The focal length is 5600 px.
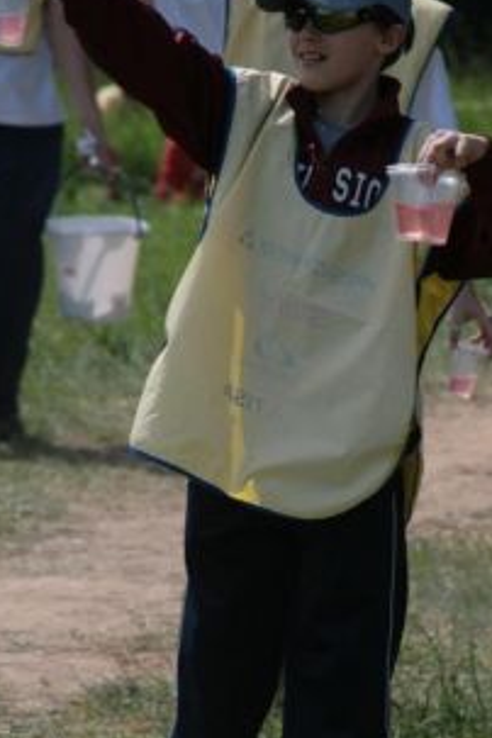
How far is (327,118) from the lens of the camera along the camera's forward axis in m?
8.79

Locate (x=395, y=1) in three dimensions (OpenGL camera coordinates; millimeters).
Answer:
(231, 567, -8644)

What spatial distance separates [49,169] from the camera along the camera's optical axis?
55.5 ft

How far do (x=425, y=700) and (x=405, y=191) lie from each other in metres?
3.20

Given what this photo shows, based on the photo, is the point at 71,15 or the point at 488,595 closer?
the point at 71,15

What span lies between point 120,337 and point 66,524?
4618 mm

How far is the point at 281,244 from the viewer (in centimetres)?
868

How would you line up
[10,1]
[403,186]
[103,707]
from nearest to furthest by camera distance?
[403,186] → [10,1] → [103,707]

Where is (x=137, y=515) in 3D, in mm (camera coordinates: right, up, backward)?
(-303, -409, -15663)

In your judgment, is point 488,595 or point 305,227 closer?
point 305,227

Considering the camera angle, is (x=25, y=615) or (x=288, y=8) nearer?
(x=288, y=8)

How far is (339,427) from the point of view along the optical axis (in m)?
8.54

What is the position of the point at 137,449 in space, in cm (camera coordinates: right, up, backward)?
(-17, -12, -870)

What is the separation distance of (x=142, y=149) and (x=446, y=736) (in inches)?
798

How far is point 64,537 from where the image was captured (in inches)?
592

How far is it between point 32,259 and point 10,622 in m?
3.86

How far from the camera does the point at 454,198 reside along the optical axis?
8214mm

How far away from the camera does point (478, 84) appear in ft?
136

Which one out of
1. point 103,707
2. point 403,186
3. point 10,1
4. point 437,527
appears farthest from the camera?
point 437,527

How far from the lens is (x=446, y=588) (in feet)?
45.1

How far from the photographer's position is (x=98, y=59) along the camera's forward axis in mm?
8529

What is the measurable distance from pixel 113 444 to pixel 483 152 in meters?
9.31

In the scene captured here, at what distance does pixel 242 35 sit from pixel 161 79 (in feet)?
6.66
